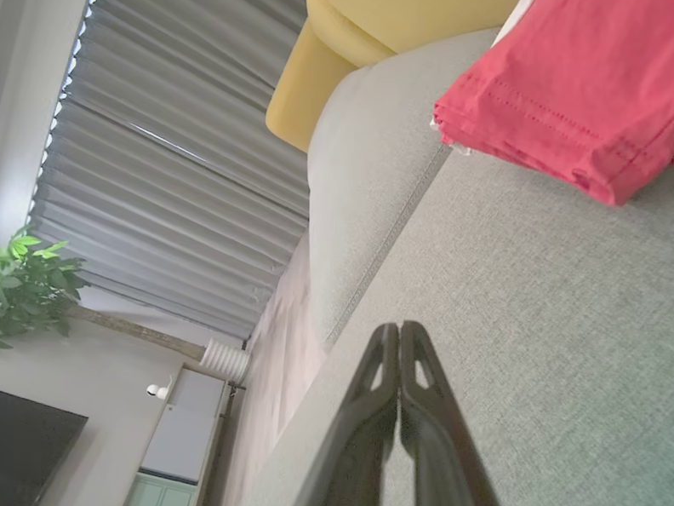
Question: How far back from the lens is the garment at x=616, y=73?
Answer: 13.7 centimeters

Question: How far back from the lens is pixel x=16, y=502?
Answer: 208.2 centimeters

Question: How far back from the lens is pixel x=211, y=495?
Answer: 268.3 centimeters

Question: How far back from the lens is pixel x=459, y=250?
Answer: 26.9 centimeters

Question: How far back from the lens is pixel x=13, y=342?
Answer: 301.5 centimeters

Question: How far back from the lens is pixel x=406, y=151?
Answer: 61.0 centimeters

